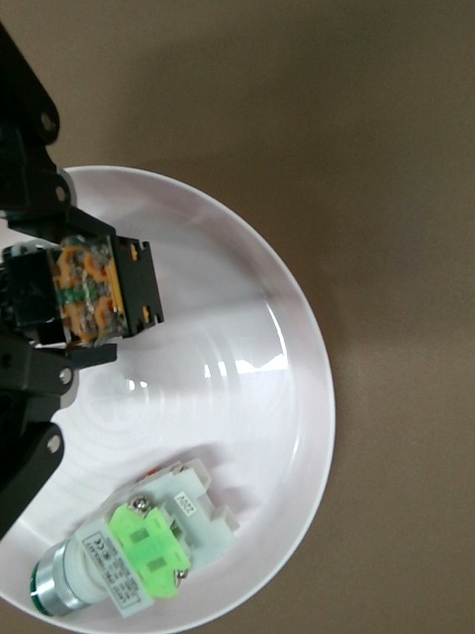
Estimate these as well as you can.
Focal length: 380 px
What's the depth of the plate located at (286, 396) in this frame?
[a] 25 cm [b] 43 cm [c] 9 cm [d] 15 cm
[d]
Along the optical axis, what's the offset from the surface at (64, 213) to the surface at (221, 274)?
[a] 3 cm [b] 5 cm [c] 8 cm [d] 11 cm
[a]
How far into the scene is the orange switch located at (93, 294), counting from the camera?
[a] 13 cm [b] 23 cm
[a]
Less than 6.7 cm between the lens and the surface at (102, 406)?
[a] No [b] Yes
[a]
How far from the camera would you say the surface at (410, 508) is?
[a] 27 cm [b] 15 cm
[b]
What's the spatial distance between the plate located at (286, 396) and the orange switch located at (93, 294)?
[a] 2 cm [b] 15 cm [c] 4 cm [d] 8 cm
[d]
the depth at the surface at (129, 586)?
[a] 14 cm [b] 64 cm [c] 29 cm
[a]
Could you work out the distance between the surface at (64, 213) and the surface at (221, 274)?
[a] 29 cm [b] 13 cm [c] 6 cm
[c]
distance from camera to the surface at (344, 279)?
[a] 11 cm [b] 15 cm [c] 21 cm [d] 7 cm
[b]
